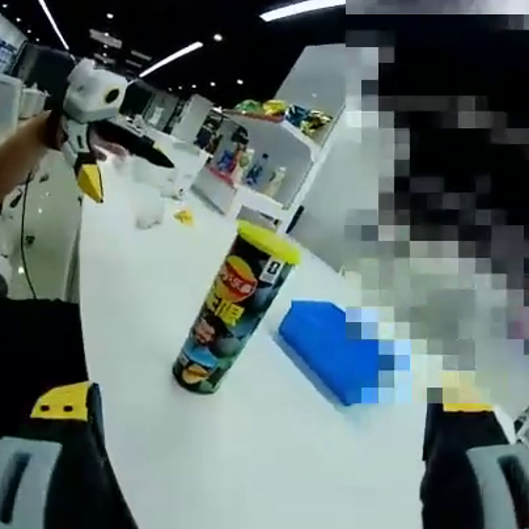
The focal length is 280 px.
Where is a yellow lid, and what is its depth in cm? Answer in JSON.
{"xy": [261, 237], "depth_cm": 26.3}
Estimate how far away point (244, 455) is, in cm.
25.0
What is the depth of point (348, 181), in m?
3.065
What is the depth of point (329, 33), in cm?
233.6
